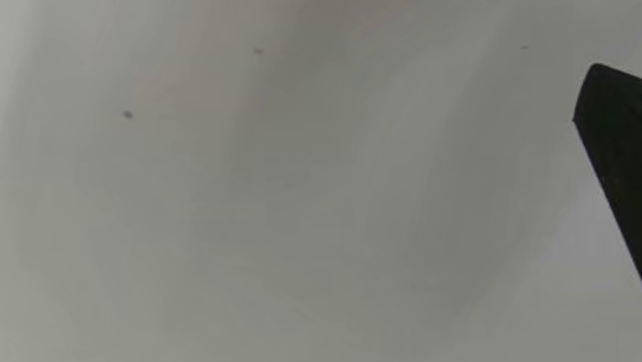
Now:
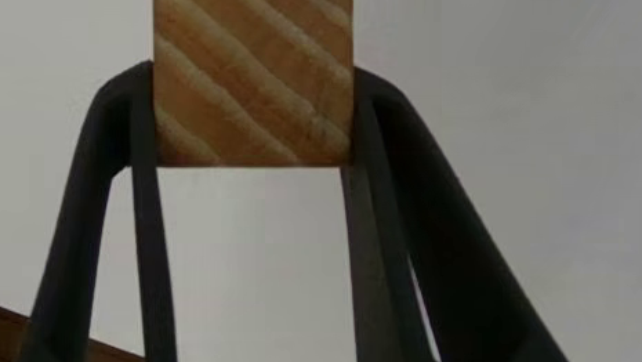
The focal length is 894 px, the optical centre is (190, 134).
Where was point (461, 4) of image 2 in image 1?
out of view
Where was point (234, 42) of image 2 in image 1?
moved
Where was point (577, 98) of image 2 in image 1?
out of view
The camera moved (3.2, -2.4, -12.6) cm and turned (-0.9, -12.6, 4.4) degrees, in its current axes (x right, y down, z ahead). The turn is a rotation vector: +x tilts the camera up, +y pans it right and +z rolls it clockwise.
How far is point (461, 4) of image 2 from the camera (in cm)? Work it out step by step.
Match in image 1: out of view, so can't triangulate
Estimated depth ≈ 26.0 cm
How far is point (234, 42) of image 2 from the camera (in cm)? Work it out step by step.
Match in image 1: it moved, so can't triangulate
Estimated depth ≈ 10.9 cm
